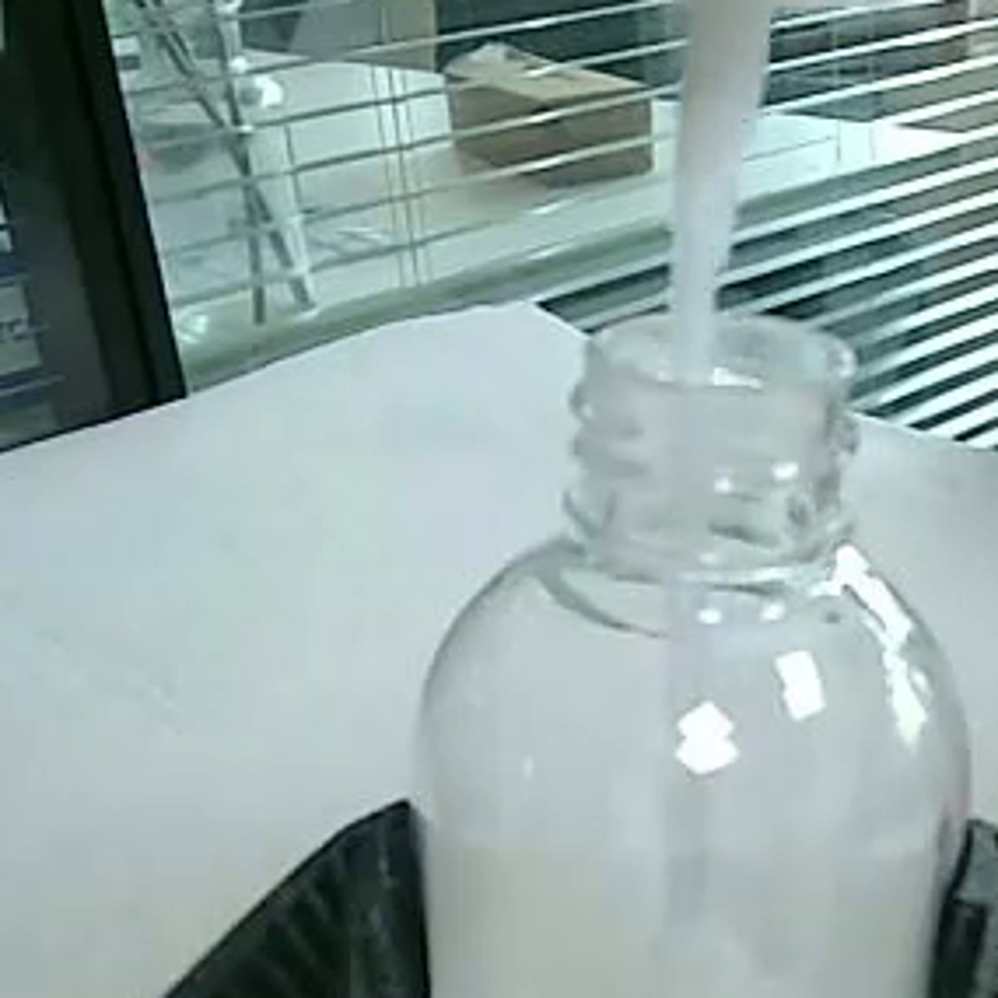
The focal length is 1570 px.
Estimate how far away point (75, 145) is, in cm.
81.3
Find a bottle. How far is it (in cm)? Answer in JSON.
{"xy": [695, 740], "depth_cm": 11.4}
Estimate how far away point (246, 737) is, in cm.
47.6
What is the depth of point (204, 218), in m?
0.87
